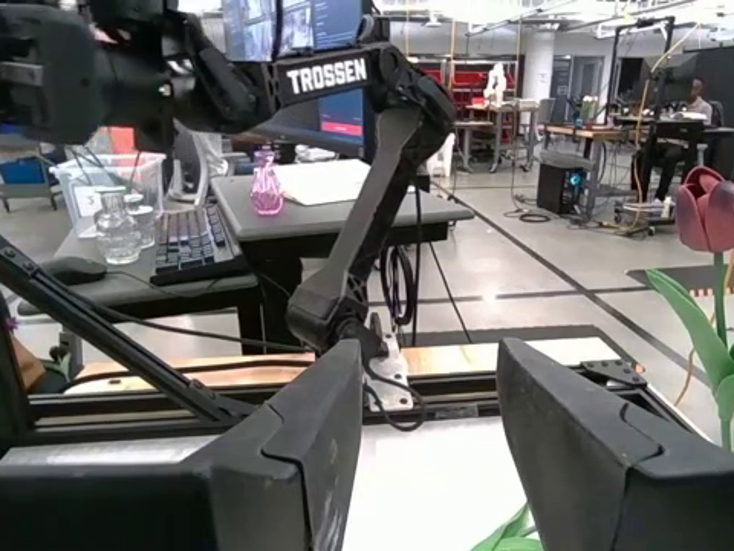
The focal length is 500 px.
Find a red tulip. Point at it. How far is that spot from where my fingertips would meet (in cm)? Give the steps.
Where the fingertips would meet: pixel (430, 362), depth ≈ 10.9 cm
Red tulip: pixel (714, 221), depth ≈ 25.8 cm
Ahead = object depth - fingertip depth = 25.8 - 10.9 = 14.9 cm
Right of the fingertips ≈ 16.5 cm
Down from the fingertips ≈ -4.9 cm
Distance = √(ahead² + right² + down²) = √(14.9² + 16.5² + (-4.9)²) = 22.8 cm
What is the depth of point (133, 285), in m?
0.83
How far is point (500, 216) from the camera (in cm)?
508.7
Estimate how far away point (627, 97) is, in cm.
459.3
